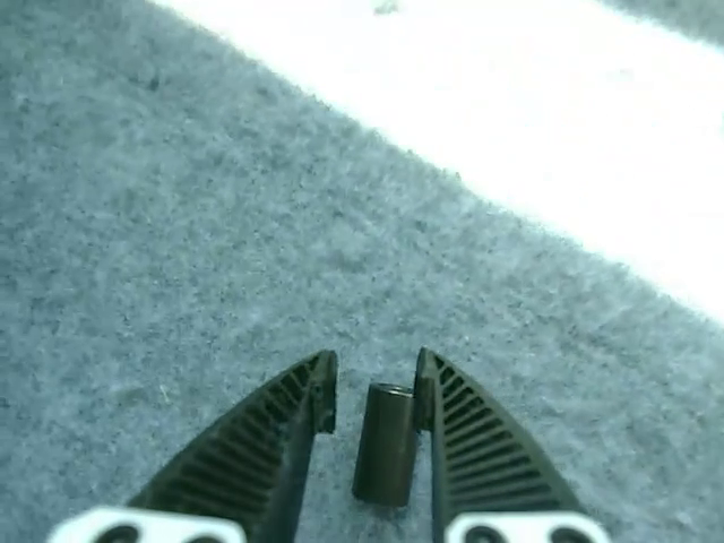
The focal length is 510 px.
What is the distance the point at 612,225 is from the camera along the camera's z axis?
15.9 cm

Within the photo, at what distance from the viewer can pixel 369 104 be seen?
18.0cm

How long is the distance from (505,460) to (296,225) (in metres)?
0.115

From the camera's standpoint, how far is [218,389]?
7.08 inches

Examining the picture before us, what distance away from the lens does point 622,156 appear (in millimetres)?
161

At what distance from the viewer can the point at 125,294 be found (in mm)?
192

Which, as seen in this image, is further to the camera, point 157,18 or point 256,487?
point 157,18

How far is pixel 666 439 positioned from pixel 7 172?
0.260 m

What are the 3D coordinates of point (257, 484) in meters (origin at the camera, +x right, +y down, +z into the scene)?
(-0.019, 0.035, 0.084)

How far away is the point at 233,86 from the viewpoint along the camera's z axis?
0.191 metres

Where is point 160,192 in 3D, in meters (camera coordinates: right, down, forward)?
(-0.081, -0.030, 0.193)

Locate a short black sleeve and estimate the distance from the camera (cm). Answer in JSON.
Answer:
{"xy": [384, 440], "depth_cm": 15.2}

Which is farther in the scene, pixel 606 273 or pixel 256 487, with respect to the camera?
pixel 606 273

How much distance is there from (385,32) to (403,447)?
5.52 inches

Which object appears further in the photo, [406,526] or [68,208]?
[68,208]

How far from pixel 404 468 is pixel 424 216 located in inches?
3.15

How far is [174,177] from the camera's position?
193mm

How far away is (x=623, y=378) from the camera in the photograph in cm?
15.4
